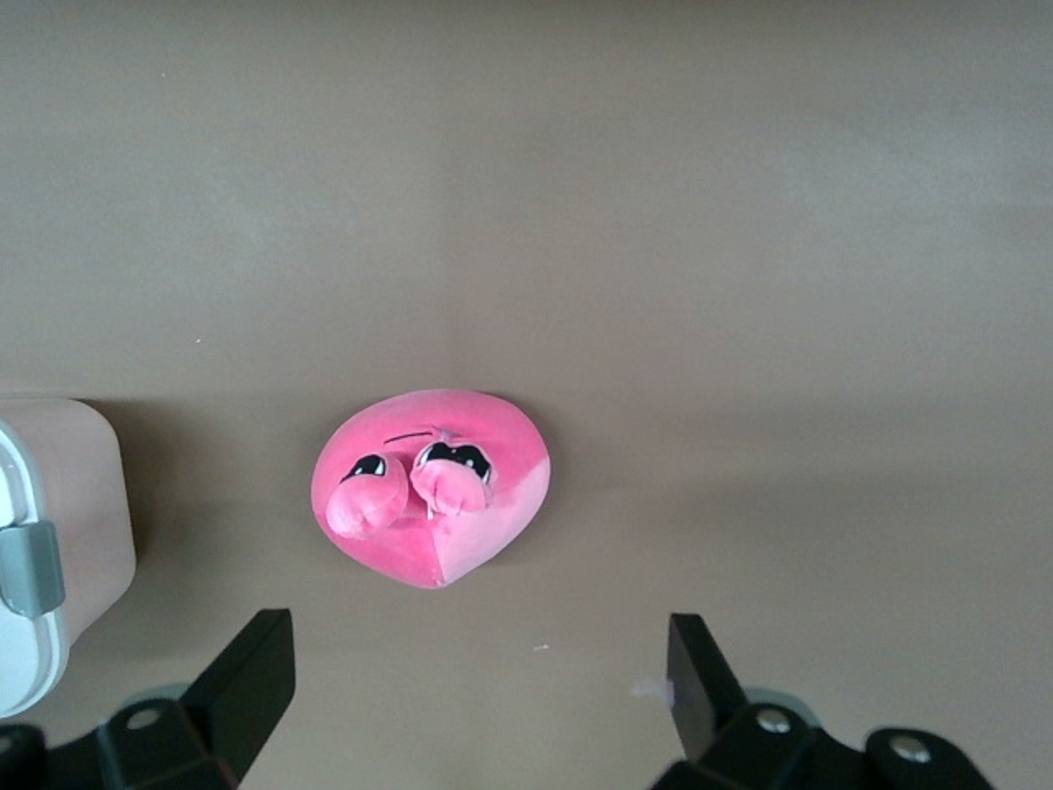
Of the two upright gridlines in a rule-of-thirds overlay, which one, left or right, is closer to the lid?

left

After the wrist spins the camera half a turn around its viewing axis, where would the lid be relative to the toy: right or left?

right

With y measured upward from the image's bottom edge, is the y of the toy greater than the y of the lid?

yes

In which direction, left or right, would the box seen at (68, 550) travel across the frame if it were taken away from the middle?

left

